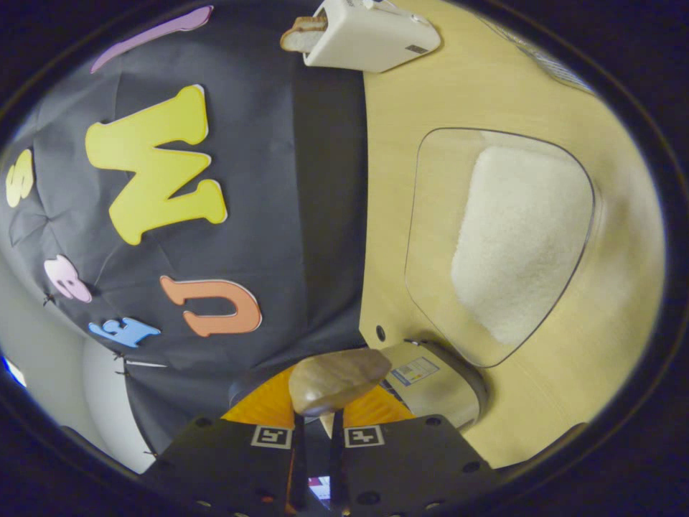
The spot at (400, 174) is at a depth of 18.0 inches.
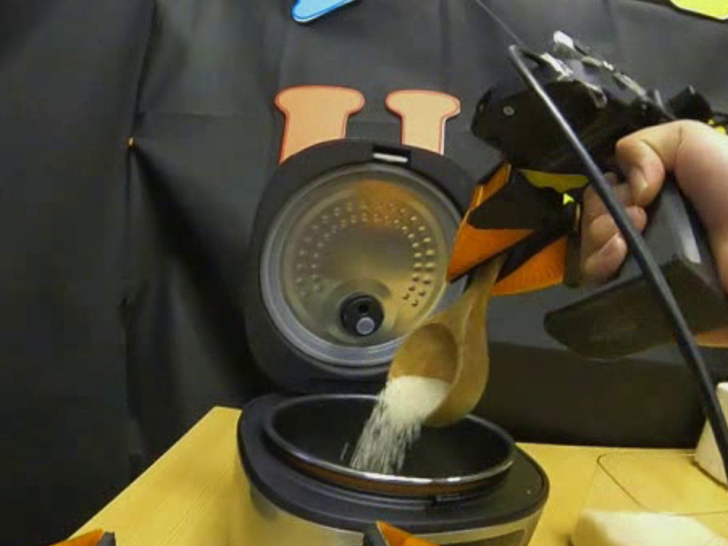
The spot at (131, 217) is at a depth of 32.0 inches.
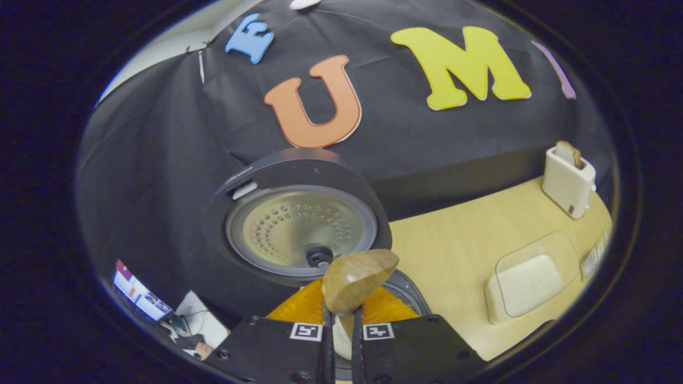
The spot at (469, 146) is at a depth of 17.2 inches.
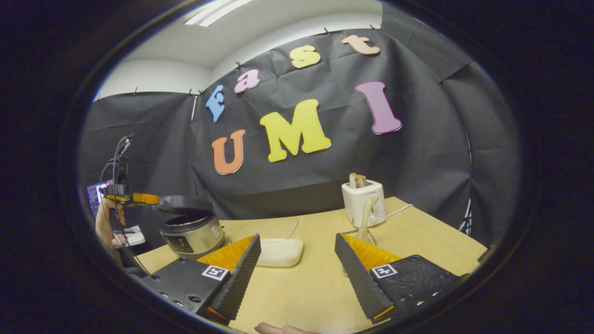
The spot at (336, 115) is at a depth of 25.9 inches.
